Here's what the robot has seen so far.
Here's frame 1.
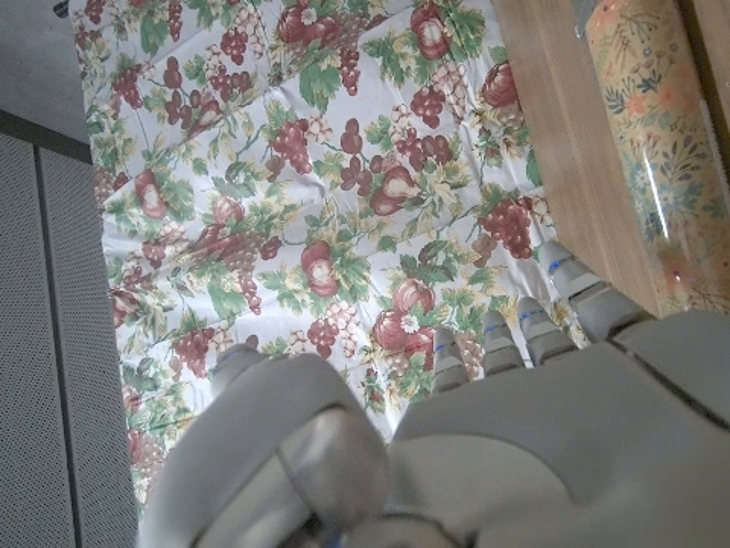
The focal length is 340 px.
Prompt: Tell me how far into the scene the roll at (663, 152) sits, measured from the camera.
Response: Approximately 0.138 m.

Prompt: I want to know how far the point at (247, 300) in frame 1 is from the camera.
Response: Approximately 0.650 m.

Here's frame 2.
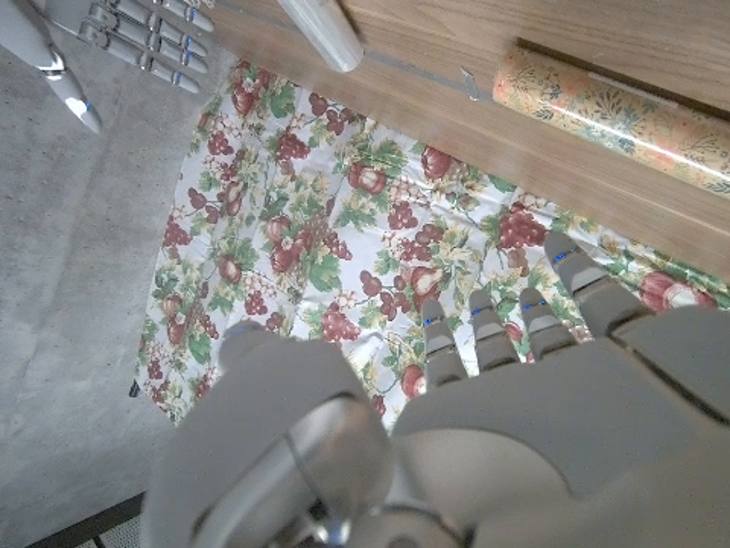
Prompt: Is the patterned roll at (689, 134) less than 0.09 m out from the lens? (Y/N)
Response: N.

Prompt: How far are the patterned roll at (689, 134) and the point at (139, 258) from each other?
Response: Approximately 1.176 m.

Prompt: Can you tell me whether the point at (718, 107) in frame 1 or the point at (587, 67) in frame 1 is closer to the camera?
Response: The point at (718, 107) in frame 1.

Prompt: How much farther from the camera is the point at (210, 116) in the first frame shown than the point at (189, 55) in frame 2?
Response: 0.257 m.

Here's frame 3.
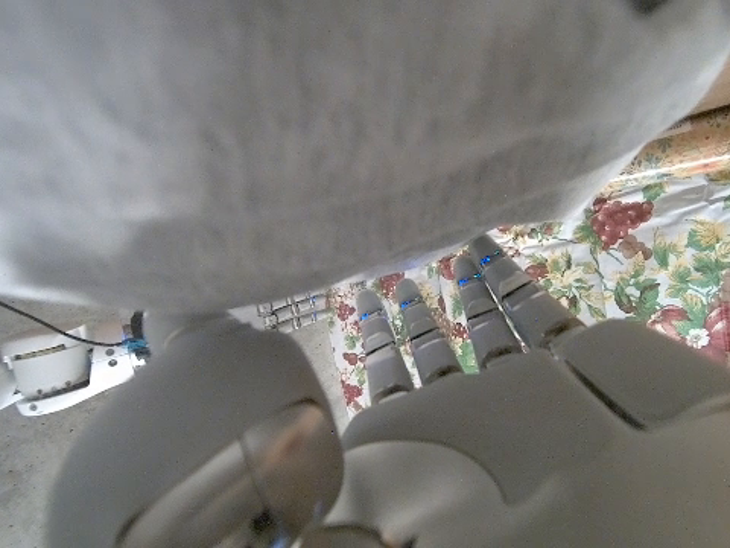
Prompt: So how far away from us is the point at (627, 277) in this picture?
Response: Approximately 0.535 m.

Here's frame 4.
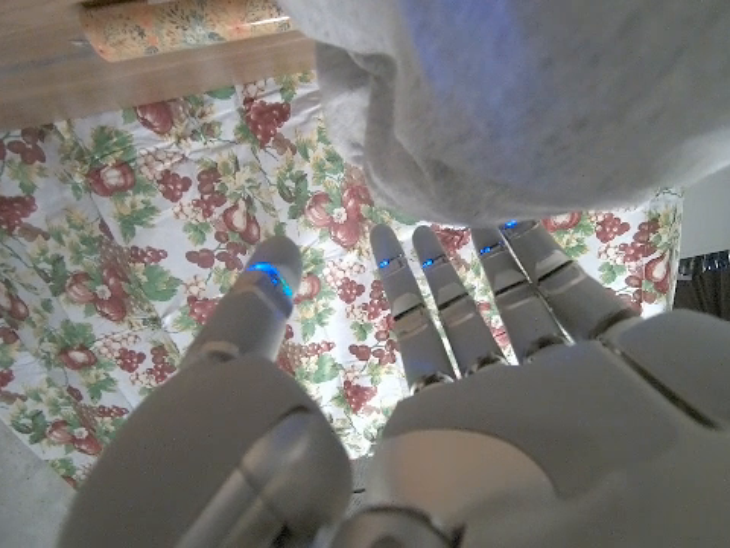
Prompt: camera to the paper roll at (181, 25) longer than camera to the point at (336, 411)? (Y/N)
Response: N.

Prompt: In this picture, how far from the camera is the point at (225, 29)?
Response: Approximately 0.327 m.

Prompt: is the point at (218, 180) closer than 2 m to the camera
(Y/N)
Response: Y.

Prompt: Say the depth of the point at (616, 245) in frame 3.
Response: Approximately 0.545 m.

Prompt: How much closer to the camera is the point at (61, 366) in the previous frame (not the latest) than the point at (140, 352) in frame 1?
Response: 0.371 m.

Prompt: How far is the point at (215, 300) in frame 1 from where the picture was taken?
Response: Approximately 0.676 m.

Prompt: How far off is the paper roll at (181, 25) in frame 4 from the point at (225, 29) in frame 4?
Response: Approximately 0.036 m.

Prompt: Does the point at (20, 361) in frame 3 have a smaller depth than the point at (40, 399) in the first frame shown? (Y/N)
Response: Y.

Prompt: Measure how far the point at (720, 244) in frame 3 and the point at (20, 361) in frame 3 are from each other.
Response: Approximately 0.825 m.

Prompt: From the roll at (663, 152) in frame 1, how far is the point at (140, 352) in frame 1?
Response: Approximately 0.837 m.

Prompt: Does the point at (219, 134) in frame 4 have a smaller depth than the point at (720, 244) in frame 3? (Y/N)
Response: N.

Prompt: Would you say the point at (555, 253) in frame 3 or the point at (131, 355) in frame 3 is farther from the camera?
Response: The point at (555, 253) in frame 3.

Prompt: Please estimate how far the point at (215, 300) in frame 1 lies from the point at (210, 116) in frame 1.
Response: Approximately 0.335 m.

